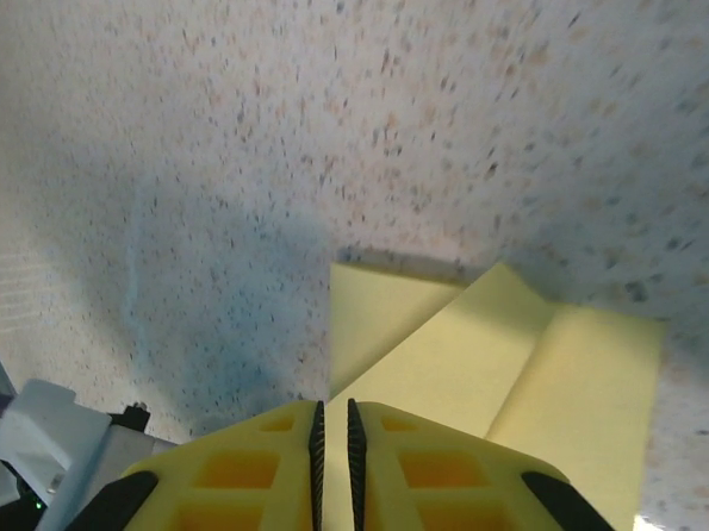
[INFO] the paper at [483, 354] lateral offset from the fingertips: Right by 0.041 metres
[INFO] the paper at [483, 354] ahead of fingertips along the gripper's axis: 0.035 metres
